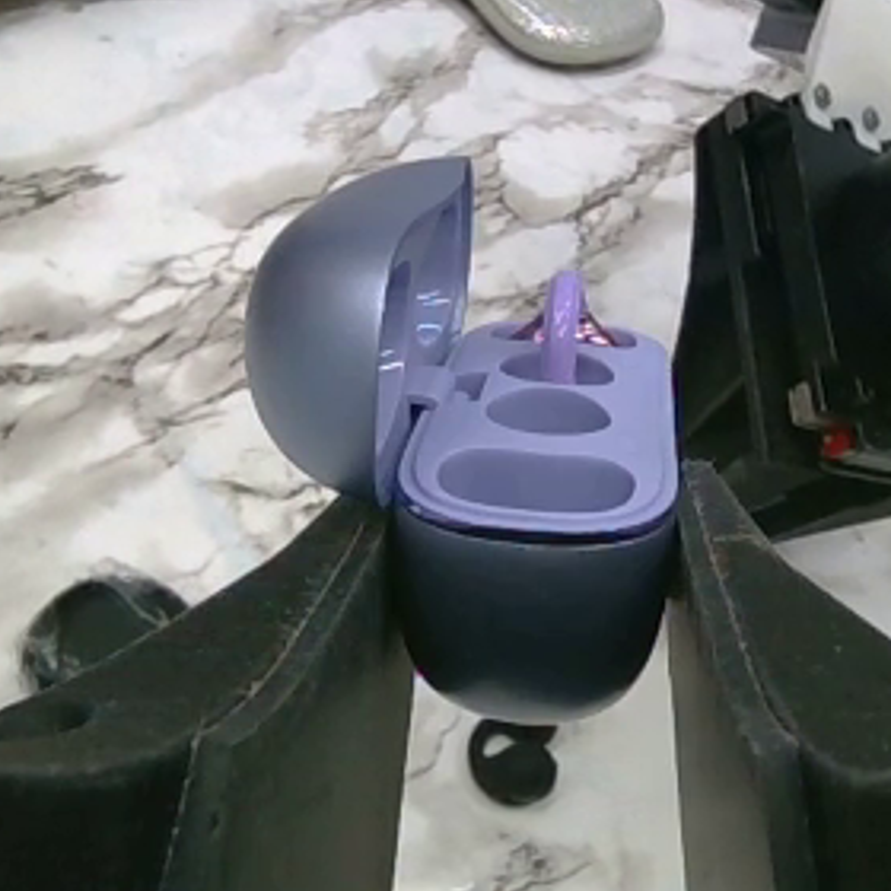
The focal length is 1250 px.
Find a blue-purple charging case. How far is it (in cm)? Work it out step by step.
Position in the image: (529, 482)
Endpoints: (339, 188), (638, 665)
Span in pixels = √((638 - 339)² + (665 - 188)²) = 563 px
Physical span ≈ 5.4 cm
Distance from the camera = focal length · physical span / span in pixels = 1250 · 5.4 / 563 = 12.0 cm
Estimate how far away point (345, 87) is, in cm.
49.5
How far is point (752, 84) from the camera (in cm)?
59.5
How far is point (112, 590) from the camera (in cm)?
28.8
